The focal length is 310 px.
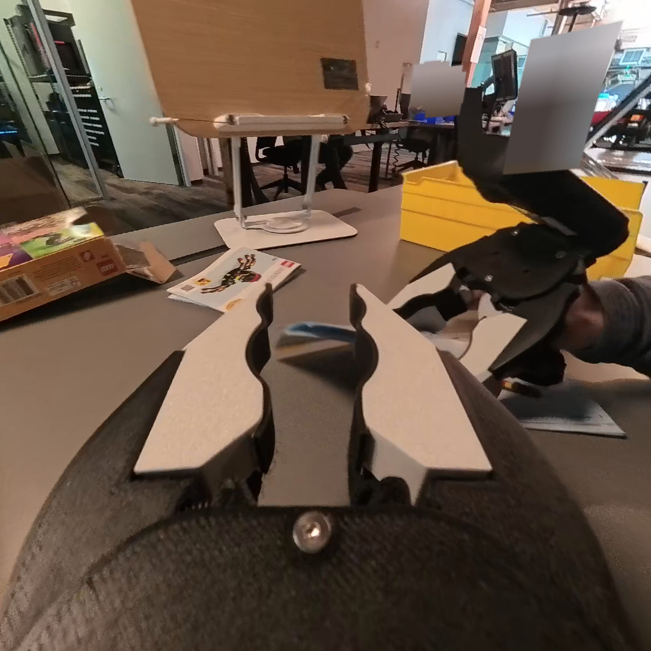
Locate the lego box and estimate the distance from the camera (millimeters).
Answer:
(21, 269), 278 millimeters

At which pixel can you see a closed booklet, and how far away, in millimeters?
[234,277], 385 millimeters

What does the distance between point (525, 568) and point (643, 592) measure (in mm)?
185

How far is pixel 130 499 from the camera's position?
5.7cm

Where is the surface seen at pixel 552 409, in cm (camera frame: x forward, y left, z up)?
(24.4, -17.1, -6.3)

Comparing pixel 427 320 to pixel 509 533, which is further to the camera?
pixel 427 320

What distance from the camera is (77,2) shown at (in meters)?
3.063

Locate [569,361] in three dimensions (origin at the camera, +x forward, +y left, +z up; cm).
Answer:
(29.0, -22.0, -3.1)

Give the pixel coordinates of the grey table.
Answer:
(45,370)

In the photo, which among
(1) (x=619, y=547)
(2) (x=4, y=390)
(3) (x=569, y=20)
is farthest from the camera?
(3) (x=569, y=20)

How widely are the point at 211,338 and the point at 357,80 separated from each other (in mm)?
580

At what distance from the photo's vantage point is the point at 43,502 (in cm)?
17.0

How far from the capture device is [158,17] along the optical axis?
13.32 inches

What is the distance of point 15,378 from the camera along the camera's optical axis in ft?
0.789

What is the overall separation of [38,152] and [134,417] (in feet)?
9.611

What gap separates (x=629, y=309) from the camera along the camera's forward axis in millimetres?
220

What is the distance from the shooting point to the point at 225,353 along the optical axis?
3.63 inches

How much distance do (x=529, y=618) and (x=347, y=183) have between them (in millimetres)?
4361

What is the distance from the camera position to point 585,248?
19.8 cm

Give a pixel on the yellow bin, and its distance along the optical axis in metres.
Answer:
(447, 213), 0.455 metres

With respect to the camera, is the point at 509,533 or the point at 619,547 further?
the point at 619,547
